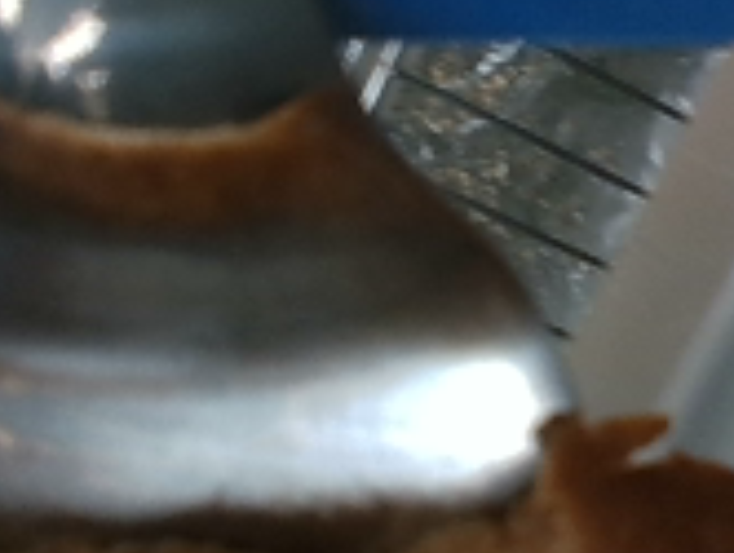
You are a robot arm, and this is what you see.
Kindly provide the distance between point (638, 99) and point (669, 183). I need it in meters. Approximately 0.177 m.
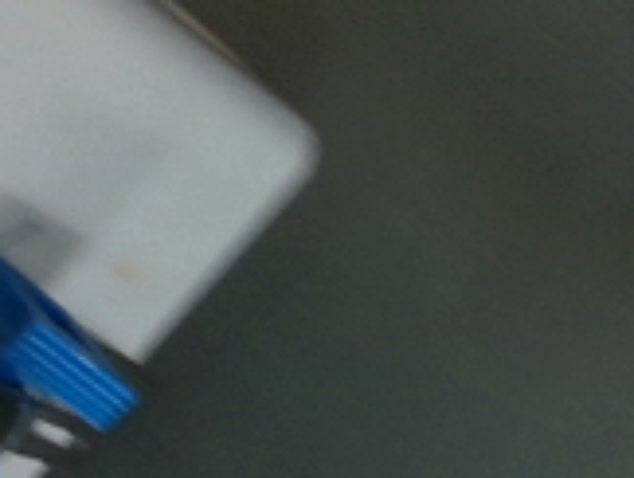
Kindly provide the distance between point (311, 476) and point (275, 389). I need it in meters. Approximately 0.042 m.
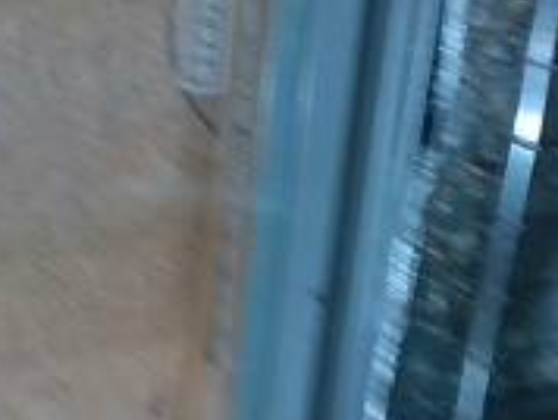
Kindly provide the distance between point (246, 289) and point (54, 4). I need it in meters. Approximately 0.099 m.
